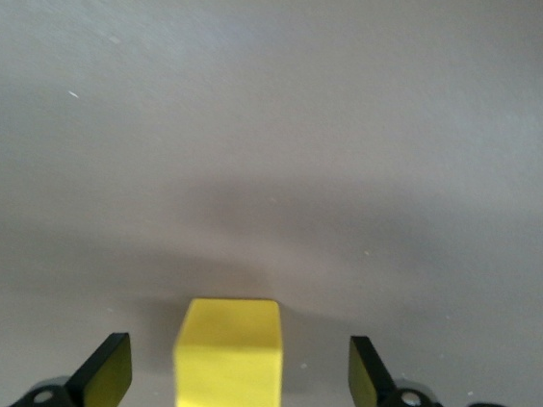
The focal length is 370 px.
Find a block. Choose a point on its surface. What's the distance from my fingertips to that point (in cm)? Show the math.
Where the fingertips would meet: at (243, 344), depth ≈ 16.4 cm
Block: at (228, 349), depth ≈ 16.8 cm
Forward = object depth - fingertip depth = 16.8 - 16.4 = 0.4 cm
Right of the fingertips ≈ -0.7 cm
Down from the fingertips ≈ 0.4 cm
Straight-line distance = √(forward² + right² + down²) = √(0.4² + (-0.7)² + 0.4²) = 0.9 cm
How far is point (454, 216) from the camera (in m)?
0.21
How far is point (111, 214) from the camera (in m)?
0.20
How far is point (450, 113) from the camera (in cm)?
19.5
